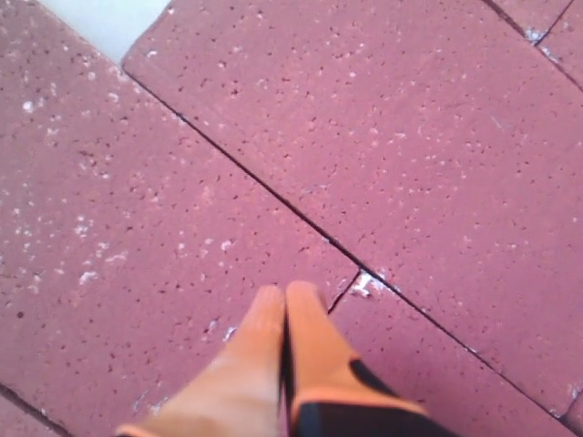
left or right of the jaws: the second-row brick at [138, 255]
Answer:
left
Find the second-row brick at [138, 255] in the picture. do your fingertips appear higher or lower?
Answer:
lower
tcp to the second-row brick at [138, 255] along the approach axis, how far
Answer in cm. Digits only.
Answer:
5
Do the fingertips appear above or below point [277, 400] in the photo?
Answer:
above
